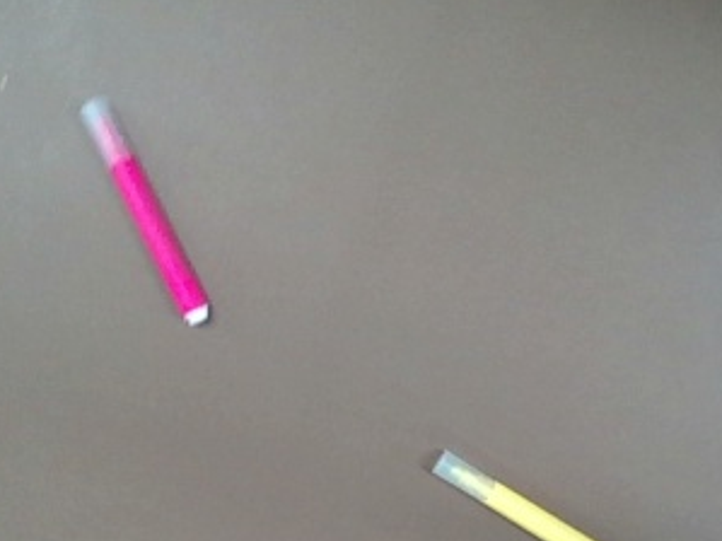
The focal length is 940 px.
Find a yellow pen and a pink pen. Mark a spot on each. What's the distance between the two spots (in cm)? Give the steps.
Yellow pen: at (452, 467), depth: about 55.4 cm
Pink pen: at (129, 177), depth: about 52.1 cm
Gap across the image: about 24.6 cm
Depth gap = 55.4 - 52.1 = 3.3 cm
Total distance = sqrt(gap across the image^2 + depth gap^2) = sqrt(24.6^2 + 3.3^2) = 24.8 cm
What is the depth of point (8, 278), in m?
0.537
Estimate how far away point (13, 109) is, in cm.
52.3
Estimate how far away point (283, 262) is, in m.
0.537
